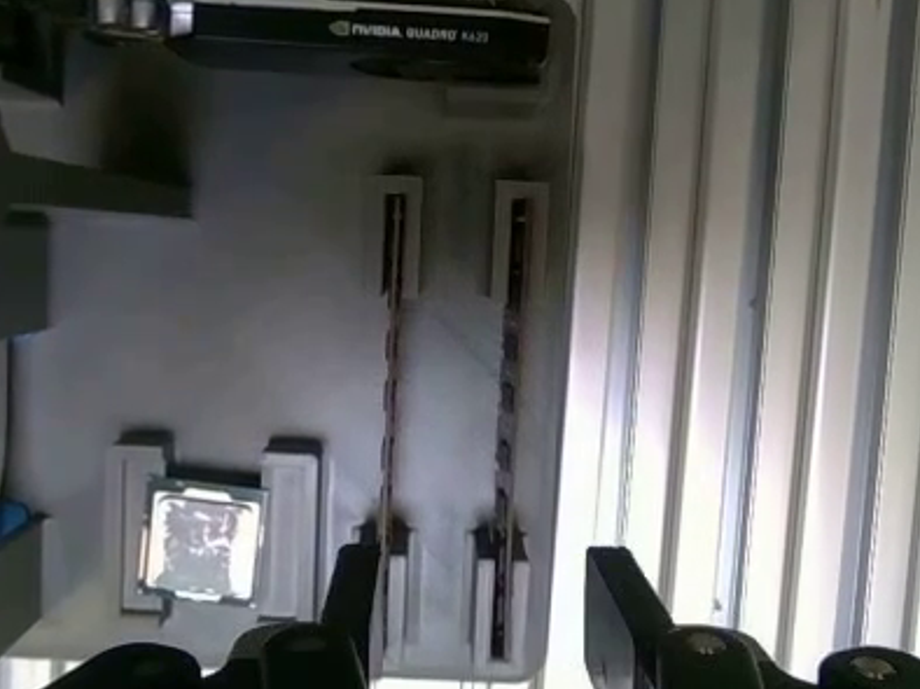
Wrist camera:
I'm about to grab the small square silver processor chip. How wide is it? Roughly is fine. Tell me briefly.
4 cm, roughly.
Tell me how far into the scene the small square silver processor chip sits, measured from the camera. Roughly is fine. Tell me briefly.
Close to 28 cm.
